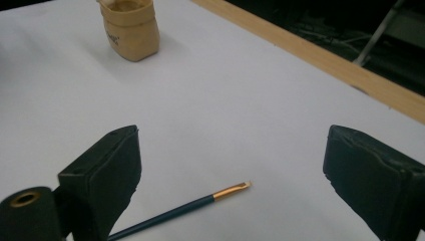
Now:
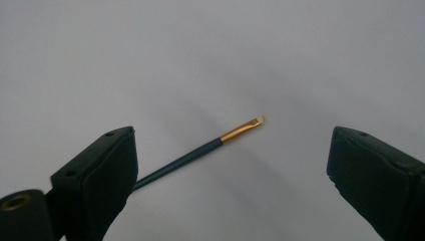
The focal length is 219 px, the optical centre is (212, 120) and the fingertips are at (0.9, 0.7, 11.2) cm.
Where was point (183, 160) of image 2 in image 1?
[177, 211]
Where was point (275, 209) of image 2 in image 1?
out of view
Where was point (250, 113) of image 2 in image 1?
[239, 178]
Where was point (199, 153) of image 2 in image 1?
[193, 206]
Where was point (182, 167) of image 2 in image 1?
[174, 219]
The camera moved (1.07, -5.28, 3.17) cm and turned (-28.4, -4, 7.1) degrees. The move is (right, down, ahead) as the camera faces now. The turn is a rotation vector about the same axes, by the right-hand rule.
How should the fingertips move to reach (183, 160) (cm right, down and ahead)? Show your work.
Match in image 1: (177, 211)
Lens distortion: small
Corrected for the turn = (177, 211) rotated by (28.4, 4, -7.1) degrees = (199, 100)
Shift in y = 100 - 160 = -60 px
Pixels from centre = 100 - 120 = -20 px
Depth = (focal length * move down - pixels from centre * move ahead) / shift = (219 * (-5.28) - (-20) * 3.17) / (-60) = (-1156.32 - (-63.4)) / (-60) = -1092.92 / (-60) = 18.2 cm
Right of the camera = (x - centre x) * depth / focal length = (183 - 212) * 18.2 / 219 = -2.4 cm
Down from the camera = (y - centre y) * depth / focal length = (160 - 120) * 18.2 / 219 = 3.3 cm
Offset = (right, down, depth) - fingertips = (-2.4, 3.3, 18.2) - (0.9, 0.7, 11.2) = (-3.3, 2.6, 7.0) cm
Would closing now pinch that exact spot? no
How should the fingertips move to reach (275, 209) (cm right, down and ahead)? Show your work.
Match in image 1: out of view, so can't triangulate
Estimated depth ≈ 17.6 cm
Right of the camera = (x - centre x) * depth / focal length = (275 - 212) * 17.6 / 219 = 5.1 cm
Down from the camera = (y - centre y) * depth / focal length = (209 - 120) * 17.6 / 219 = 7.2 cm
Offset = (right, down, depth) - fingertips = (5.1, 7.2, 17.6) - (0.9, 0.7, 11.2) = (4.2, 6.5, 6.4) cm
Would closing now pinch that exact spot? no
